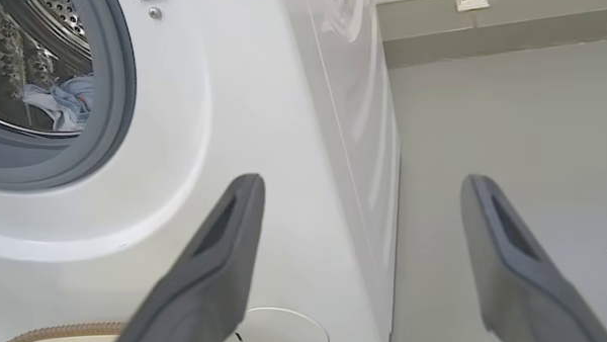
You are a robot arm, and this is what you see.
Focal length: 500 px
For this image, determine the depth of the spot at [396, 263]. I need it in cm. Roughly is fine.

68

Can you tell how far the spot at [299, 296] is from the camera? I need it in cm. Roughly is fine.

49

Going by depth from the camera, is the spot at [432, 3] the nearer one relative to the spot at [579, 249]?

no

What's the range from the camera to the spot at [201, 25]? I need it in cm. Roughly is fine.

33

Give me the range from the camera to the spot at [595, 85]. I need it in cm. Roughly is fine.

88

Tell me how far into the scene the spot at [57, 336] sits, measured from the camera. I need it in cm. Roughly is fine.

56

